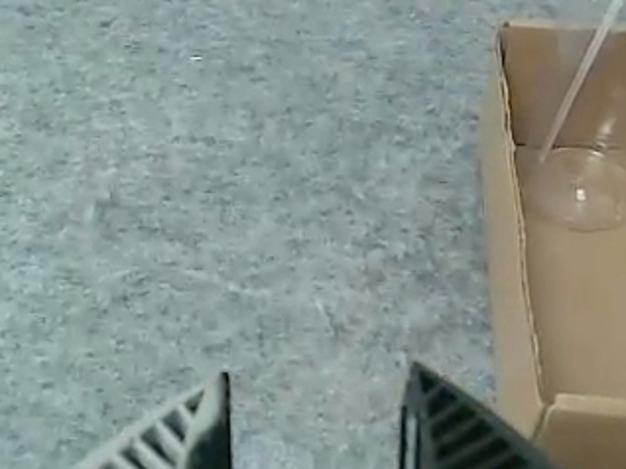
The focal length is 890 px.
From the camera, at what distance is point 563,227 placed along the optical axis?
13.45 inches

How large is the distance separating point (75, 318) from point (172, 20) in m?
0.151

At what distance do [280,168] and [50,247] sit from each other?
8.5 cm

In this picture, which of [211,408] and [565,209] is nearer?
[211,408]

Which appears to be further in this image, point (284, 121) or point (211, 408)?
point (284, 121)

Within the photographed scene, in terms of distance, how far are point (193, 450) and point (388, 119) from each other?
9.70 inches

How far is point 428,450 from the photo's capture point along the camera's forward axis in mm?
116

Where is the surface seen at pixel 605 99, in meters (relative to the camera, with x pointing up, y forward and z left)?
(0.048, 0.314, -0.104)

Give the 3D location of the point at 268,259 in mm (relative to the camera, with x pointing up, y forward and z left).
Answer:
(-8, 297, 15)

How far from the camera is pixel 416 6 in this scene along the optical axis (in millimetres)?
390

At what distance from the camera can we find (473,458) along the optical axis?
11.1 cm

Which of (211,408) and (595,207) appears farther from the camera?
(595,207)

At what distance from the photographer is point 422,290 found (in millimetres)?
290

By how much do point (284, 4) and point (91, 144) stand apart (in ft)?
0.364

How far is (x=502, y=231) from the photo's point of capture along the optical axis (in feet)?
0.956

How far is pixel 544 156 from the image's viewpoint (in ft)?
1.124

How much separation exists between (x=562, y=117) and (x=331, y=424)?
0.487ft

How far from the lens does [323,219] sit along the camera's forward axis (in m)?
0.309

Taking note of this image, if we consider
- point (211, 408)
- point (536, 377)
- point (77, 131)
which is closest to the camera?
point (211, 408)

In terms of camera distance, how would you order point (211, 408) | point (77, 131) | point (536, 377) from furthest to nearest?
point (77, 131)
point (536, 377)
point (211, 408)

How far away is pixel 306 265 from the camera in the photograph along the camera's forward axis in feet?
0.970

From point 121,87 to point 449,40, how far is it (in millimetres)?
138

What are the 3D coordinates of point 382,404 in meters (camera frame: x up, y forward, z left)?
(-0.051, 0.265, -0.021)
